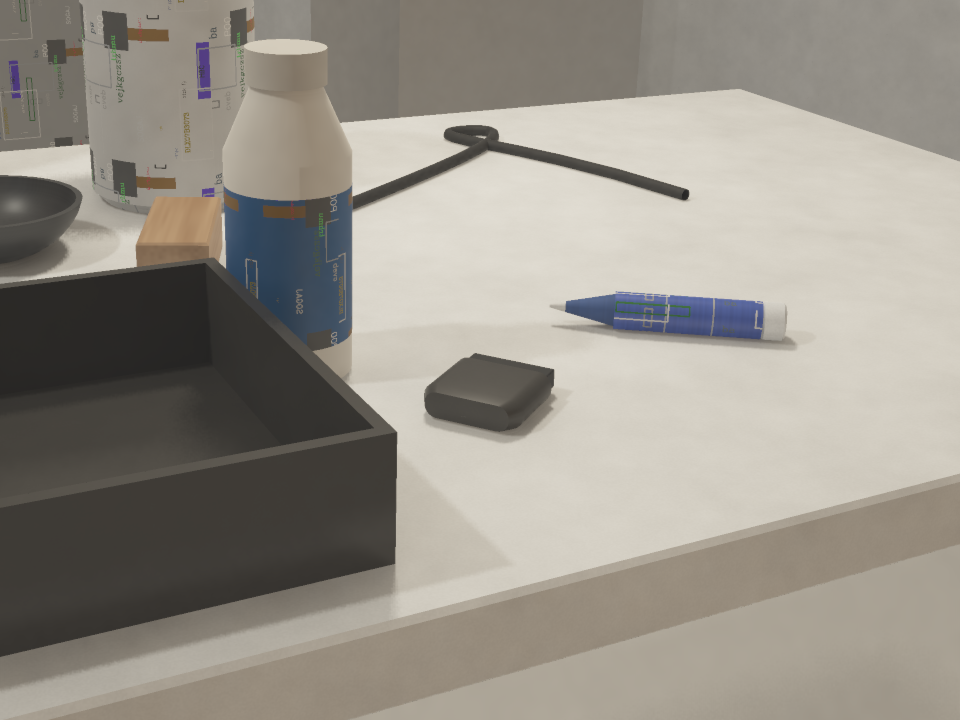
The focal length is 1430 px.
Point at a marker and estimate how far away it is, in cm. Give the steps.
Pixel: (683, 314)
Edge pixels: (549, 305), (786, 322)
Span in the image = √((786 − 549)² + (322 − 305)²) = 238 px
Actual span ≈ 10.0 cm
Depth = focal length × actual span ÷ span in the image = 1430 × 10.0 ÷ 238 = 60.1 cm
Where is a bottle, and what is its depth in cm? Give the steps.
Pixel: (292, 197)
Edge pixels: (224, 210), (352, 207)
Span in the image = √((352 − 224)² + (210 − 207)²) = 128 px
Actual span ≈ 4.7 cm
Depth = focal length × actual span ÷ span in the image = 1430 × 4.7 ÷ 128 = 52.5 cm
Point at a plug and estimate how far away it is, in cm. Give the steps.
Pixel: (489, 392)
Edge pixels: (433, 381), (542, 403)
Span in the image = √((542 − 433)² + (403 − 381)²) = 111 px
Actual span ≈ 4.1 cm
Depth = focal length × actual span ÷ span in the image = 1430 × 4.1 ÷ 111 = 52.8 cm
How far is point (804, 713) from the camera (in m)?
1.58
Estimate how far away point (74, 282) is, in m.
0.52
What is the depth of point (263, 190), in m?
0.51
